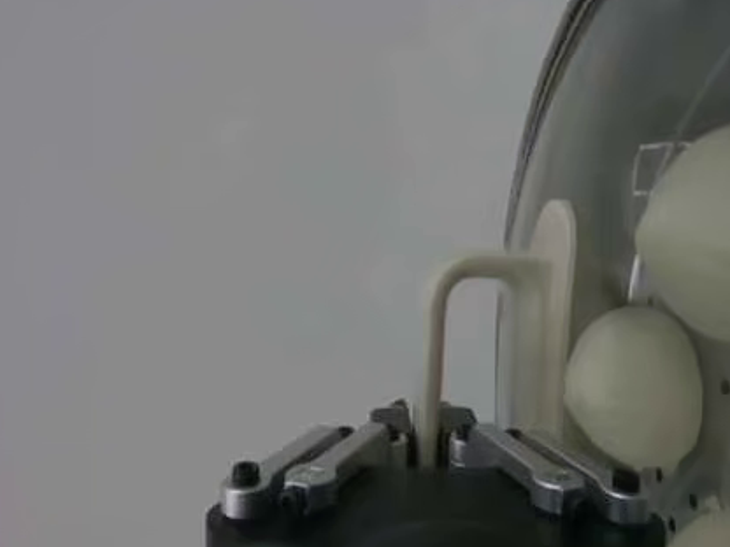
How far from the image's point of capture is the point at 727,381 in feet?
0.77

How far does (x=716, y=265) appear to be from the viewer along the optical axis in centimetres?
17.7

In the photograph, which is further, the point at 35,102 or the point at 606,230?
the point at 35,102

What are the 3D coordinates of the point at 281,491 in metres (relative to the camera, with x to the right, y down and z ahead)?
(-0.022, 0.059, 0.158)

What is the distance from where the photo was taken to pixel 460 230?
19.31 inches

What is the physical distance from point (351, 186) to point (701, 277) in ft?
1.11

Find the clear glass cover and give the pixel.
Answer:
[606,155]

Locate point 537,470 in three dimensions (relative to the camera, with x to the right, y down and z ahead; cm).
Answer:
(5.0, 5.7, 16.3)

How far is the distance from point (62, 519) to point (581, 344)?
0.47 meters

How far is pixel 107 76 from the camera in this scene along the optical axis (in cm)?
48.1

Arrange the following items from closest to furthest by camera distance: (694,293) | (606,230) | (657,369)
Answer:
(694,293)
(657,369)
(606,230)

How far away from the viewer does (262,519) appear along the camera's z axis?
0.15 meters

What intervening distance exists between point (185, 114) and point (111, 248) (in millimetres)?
128

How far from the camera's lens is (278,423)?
507 millimetres

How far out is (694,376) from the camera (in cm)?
24.3

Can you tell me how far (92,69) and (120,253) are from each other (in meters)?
0.15

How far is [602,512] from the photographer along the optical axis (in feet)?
0.50

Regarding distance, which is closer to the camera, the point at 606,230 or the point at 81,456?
the point at 606,230
